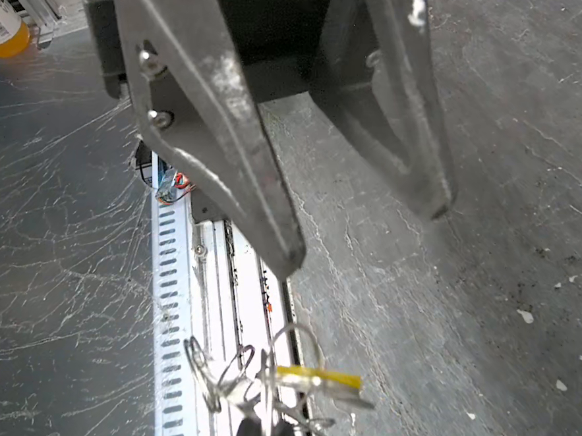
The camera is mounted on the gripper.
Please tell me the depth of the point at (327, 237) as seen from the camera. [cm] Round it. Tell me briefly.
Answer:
The point at (327, 237) has a depth from the camera of 44 cm.
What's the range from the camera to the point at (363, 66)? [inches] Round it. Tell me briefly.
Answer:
The depth of the point at (363, 66) is 6 in.
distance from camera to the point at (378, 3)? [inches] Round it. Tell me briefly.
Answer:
The estimated depth of the point at (378, 3) from the camera is 5 in.
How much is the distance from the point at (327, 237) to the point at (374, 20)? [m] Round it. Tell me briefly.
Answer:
Straight-line distance, the point at (327, 237) to the point at (374, 20): 0.32 m.
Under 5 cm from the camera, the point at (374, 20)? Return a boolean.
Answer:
false
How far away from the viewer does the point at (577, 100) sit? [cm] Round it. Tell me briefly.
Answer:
The z-distance from the camera to the point at (577, 100) is 46 cm.
